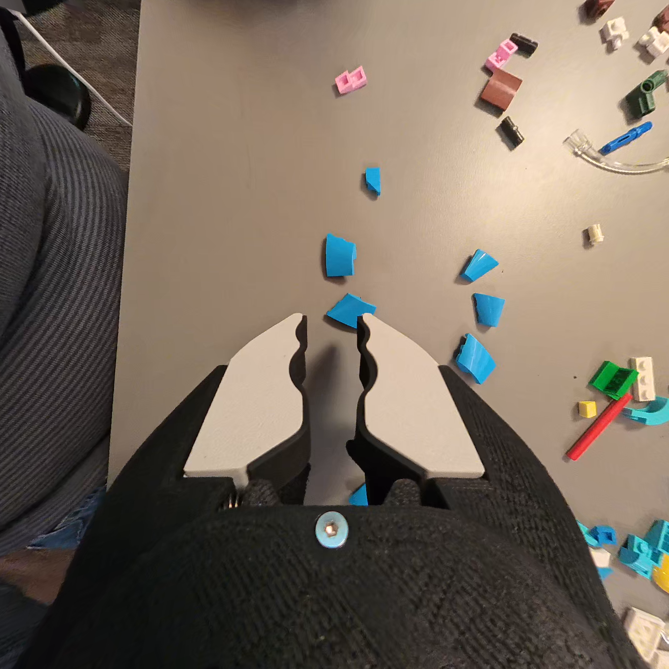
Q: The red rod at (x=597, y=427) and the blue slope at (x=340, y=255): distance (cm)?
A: about 17.3 cm
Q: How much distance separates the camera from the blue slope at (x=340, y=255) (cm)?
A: about 16.0 cm
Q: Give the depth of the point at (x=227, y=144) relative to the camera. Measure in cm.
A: about 16.9 cm
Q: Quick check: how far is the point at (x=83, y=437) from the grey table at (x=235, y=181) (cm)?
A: about 18.9 cm
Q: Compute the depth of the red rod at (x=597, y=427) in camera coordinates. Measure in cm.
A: about 15.6 cm
